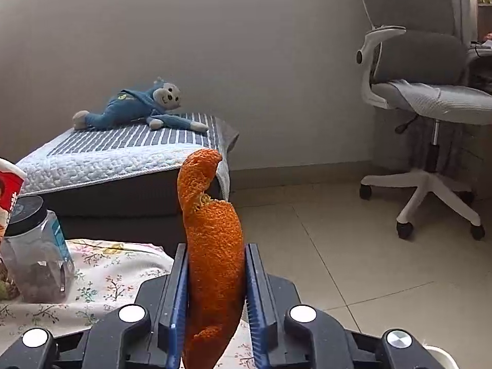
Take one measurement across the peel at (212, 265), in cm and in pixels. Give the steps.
Real size ~ 2.0 cm
Opposite edges: (187, 266), (245, 264)
Apparent size = sqrt((245 - 187)**2 + (266 - 264)**2) = 58 px
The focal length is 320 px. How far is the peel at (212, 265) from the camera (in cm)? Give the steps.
Depth = focal length * real size / apparent size = 320 * 2.0 / 58 = 11.0 cm
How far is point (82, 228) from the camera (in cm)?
73.1
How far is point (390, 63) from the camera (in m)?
1.006
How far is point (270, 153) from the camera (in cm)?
136.5
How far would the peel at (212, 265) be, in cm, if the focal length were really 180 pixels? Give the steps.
Depth = focal length * real size / apparent size = 180 * 2.0 / 58 = 6.2 cm
